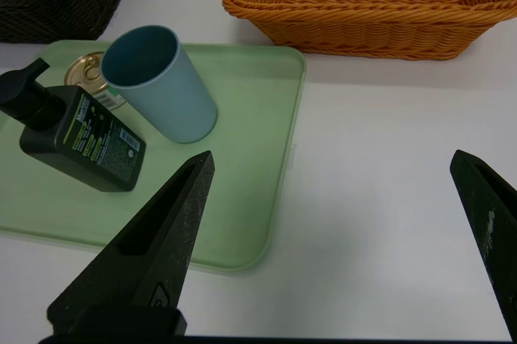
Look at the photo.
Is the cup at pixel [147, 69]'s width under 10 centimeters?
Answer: Yes
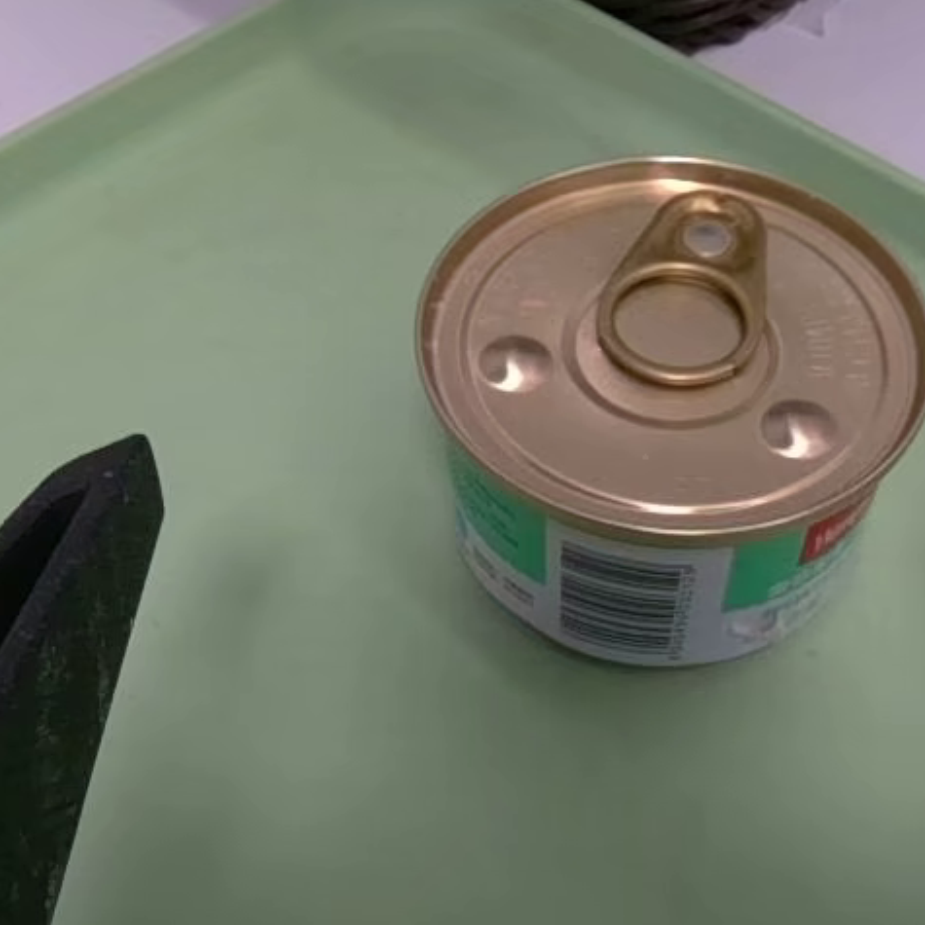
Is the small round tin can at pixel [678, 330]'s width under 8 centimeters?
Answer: Yes
